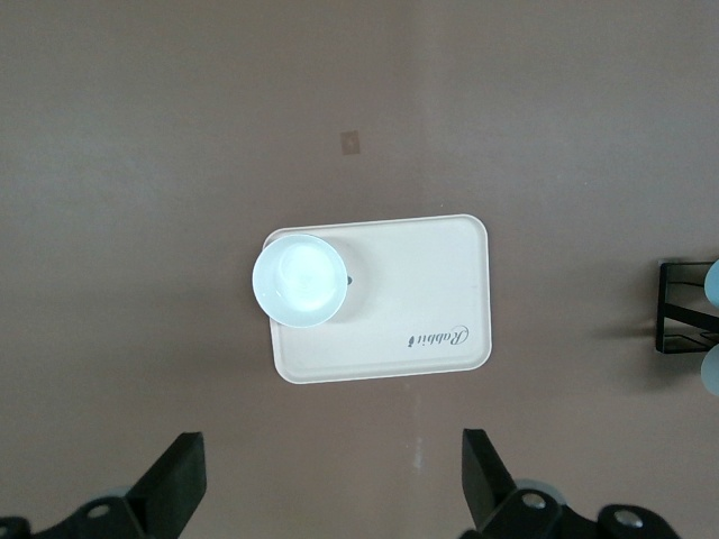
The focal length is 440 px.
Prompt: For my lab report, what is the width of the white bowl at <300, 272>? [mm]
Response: 119 millimetres

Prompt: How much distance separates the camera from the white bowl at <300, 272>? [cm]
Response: 58.7 centimetres

